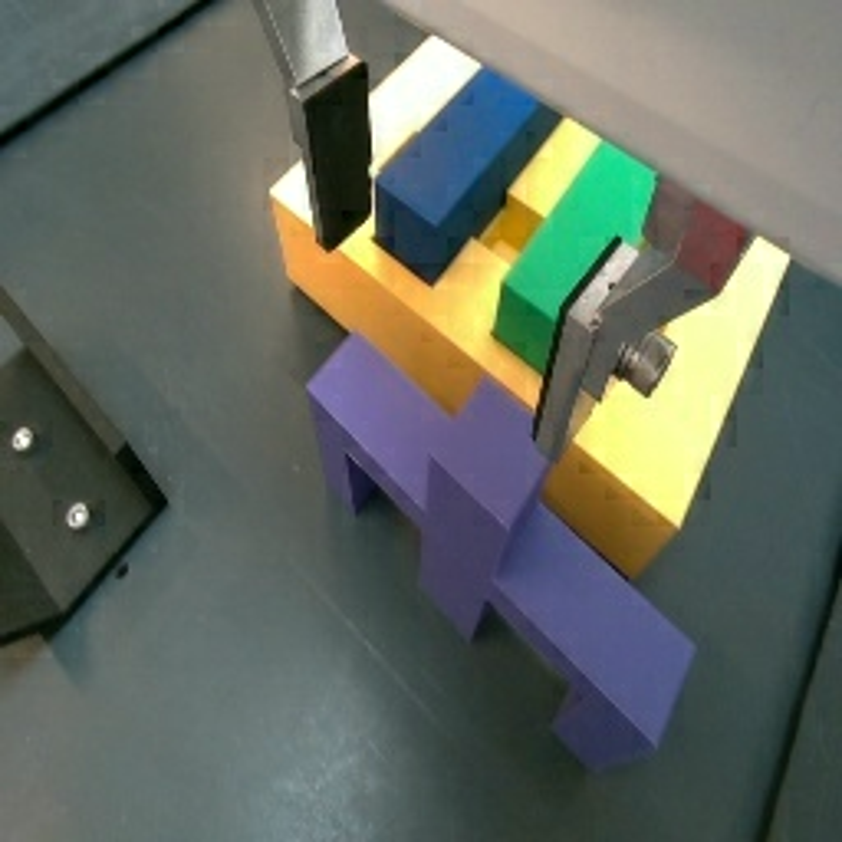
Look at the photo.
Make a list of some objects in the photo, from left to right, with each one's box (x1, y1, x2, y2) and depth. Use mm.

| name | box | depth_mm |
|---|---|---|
| black metal bracket | [0, 286, 164, 645] | 256 |
| yellow block | [273, 53, 789, 576] | 207 |
| purple plastic block | [309, 335, 694, 770] | 156 |
| yellow block | [368, 36, 480, 174] | 312 |
| blue block | [375, 69, 559, 283] | 235 |
| yellow block | [480, 118, 599, 263] | 285 |
| green block | [493, 141, 655, 372] | 231 |

